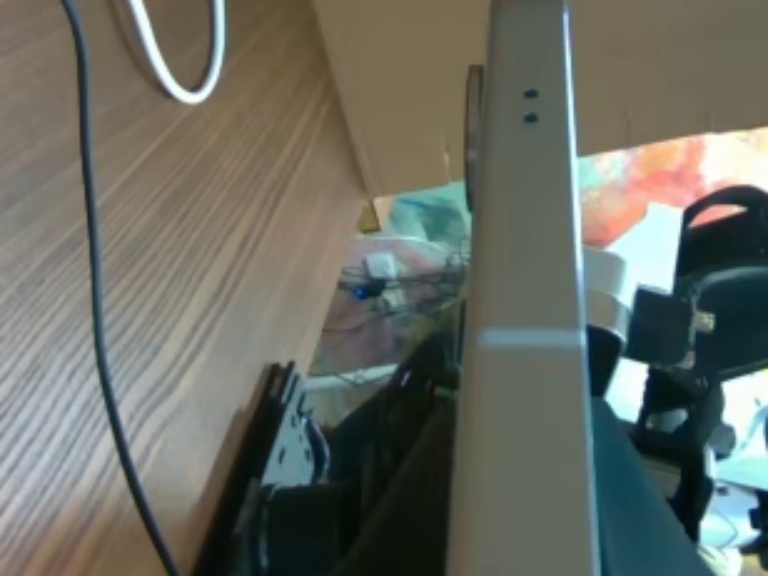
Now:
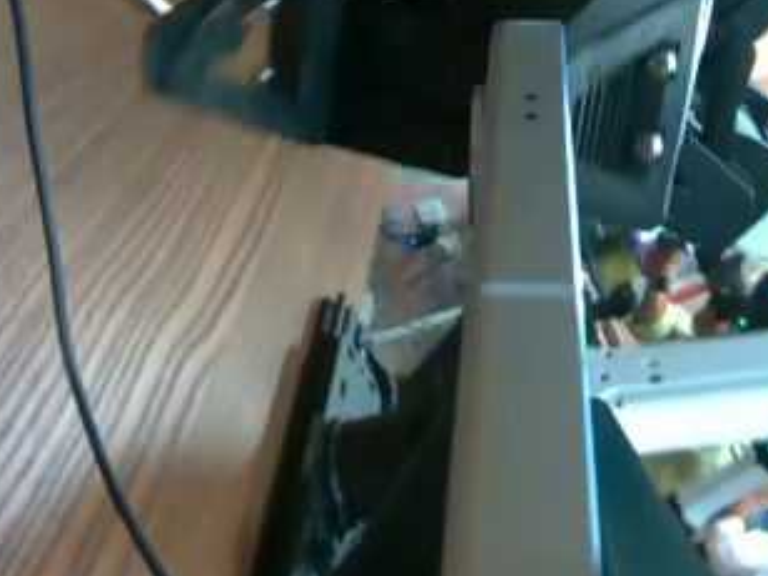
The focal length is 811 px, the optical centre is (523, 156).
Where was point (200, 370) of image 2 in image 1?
[157, 428]
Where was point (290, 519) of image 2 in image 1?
out of view
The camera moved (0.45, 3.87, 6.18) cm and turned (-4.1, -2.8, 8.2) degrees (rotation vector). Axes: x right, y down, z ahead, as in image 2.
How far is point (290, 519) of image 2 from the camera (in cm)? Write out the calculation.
Same point in image 1: out of view, so can't triangulate
Depth by eye ≈ 45.6 cm
